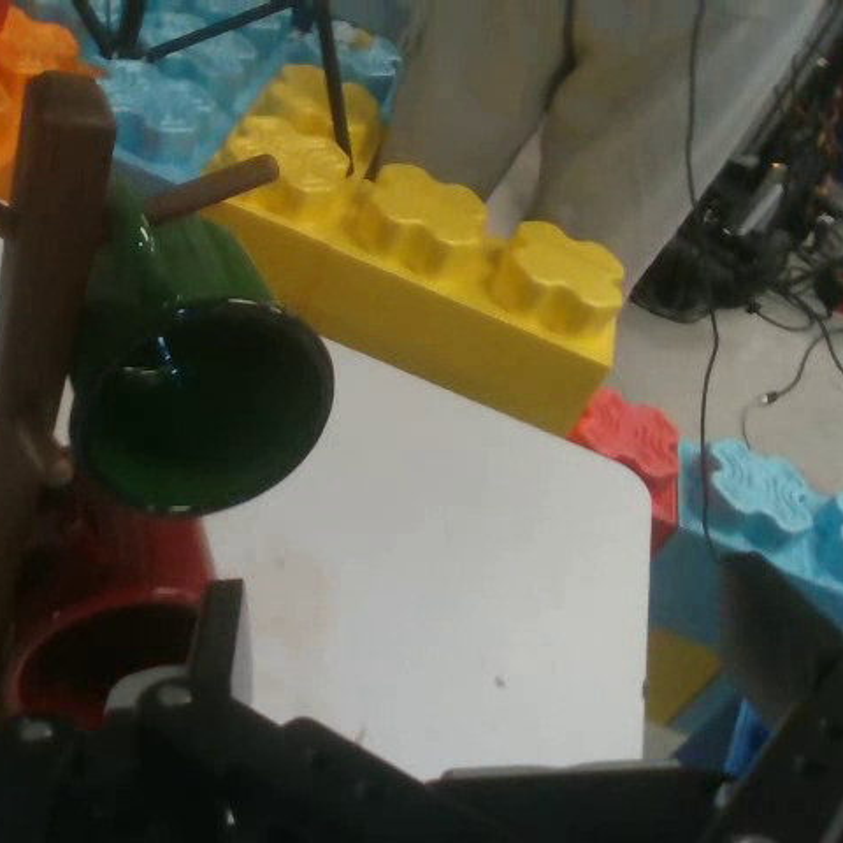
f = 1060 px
Question: The green mug near (204, 385): how wide (cm)?
Answer: About 8.6 cm.

Question: Tell me the distance between the camera and the green mug near (204, 385). In cm, please.
Answer: 40.7 cm or so.

